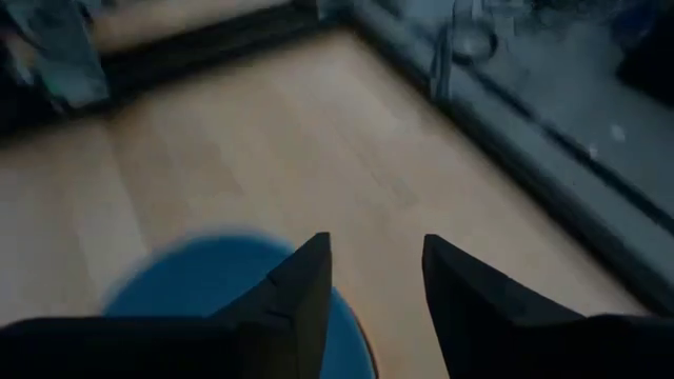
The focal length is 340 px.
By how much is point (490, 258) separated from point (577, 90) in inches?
59.32

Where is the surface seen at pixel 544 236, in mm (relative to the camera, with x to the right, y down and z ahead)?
(177, 39, 290)

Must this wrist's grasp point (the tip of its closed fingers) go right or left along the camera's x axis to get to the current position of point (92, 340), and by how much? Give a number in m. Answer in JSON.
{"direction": "left", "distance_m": 0.037}

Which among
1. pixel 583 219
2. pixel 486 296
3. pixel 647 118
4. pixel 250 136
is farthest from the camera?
pixel 647 118

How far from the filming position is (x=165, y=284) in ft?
0.63

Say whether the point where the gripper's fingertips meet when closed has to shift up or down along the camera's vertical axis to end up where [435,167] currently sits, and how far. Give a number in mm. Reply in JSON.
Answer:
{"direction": "up", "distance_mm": 40}

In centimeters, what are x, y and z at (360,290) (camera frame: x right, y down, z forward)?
(1.7, 7.6, 26.2)

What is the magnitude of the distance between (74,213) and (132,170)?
0.06 m

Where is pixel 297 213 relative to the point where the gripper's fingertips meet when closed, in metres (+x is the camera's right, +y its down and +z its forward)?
(-0.046, 0.001, 0.187)

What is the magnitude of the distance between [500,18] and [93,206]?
6.282 feet

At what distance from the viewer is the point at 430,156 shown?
0.33 metres

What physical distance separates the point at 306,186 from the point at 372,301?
11.5 centimetres

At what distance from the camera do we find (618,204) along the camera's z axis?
1.13 m

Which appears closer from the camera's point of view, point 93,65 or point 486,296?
point 486,296

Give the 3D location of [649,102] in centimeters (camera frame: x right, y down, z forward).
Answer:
(127.1, -36.1, 138.2)

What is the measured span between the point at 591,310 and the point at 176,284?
0.970 ft

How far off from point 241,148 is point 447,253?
0.914ft

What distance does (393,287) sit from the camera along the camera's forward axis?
264 millimetres

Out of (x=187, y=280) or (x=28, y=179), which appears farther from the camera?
(x=28, y=179)

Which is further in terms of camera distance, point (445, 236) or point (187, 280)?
point (445, 236)

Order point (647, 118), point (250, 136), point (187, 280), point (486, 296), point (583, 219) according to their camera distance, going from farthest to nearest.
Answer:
point (647, 118) > point (250, 136) > point (583, 219) > point (187, 280) > point (486, 296)

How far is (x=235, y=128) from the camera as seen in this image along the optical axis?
34.5 centimetres

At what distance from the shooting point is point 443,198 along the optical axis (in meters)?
0.31

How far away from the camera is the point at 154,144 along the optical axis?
33.2cm

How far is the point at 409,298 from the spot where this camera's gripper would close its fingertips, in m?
0.17

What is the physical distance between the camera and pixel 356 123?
354mm

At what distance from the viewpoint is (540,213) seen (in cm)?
30.2
